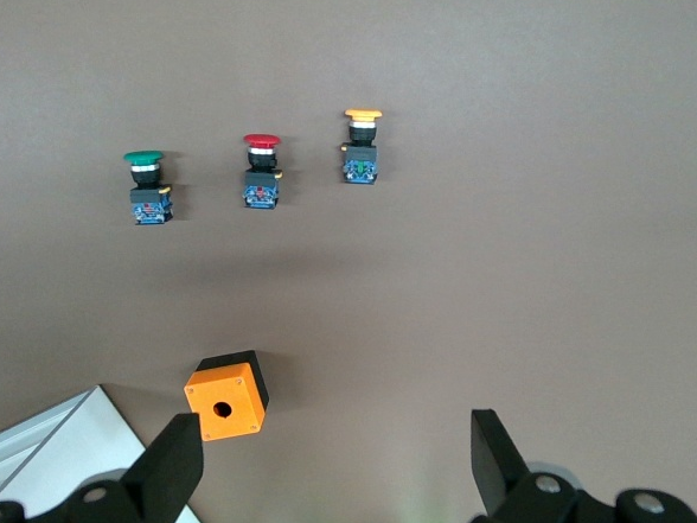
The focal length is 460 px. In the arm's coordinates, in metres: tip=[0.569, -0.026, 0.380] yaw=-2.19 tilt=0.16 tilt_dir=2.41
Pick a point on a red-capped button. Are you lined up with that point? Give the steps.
Red-capped button: pixel (260, 140)
Going straight down, the gripper lands at: (359, 213)
Gap right in the picture ≈ -0.103 m
Gap up in the picture ≈ 0.085 m
Picture right, in the arm's axes = (cos(yaw), sin(yaw)) = (cos(-2.19), sin(-2.19)) = (-0.580, -0.814)
Picture up, in the arm's axes = (-sin(yaw), cos(yaw)) = (0.814, -0.580)
Move = gap right · picture right + gap up · picture up = -0.103 · (-0.580, -0.814) + 0.085 · (0.814, -0.580) = (0.129, 0.035) m
New position = tip + move = (0.569, -0.026) + (0.129, 0.035) = (0.698, 0.009) m
Length of the move = √(0.129² + 0.035²) = 0.134 m
Lined up (within 0.02 m)? 0.134 ≥ 0.02, so no
